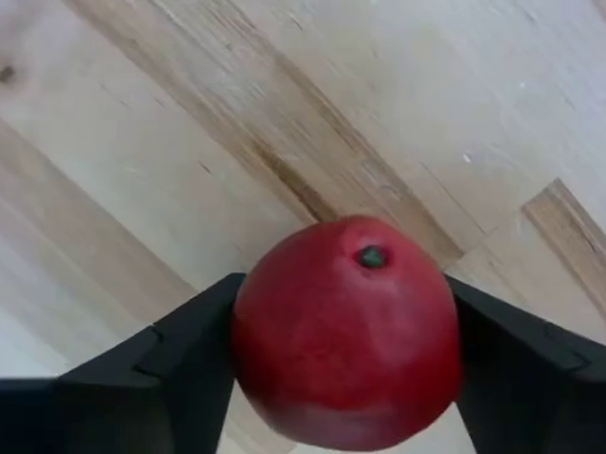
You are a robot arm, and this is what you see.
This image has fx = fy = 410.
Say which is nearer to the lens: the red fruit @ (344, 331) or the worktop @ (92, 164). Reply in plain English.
The red fruit is closest.

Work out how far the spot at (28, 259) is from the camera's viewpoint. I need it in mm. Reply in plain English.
Estimated at 107 mm.

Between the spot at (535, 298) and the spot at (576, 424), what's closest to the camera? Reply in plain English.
The spot at (576, 424), it seems.

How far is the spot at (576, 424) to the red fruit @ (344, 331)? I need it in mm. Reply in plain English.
Around 35 mm.

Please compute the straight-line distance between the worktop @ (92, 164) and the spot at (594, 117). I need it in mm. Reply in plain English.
That's roughly 117 mm.

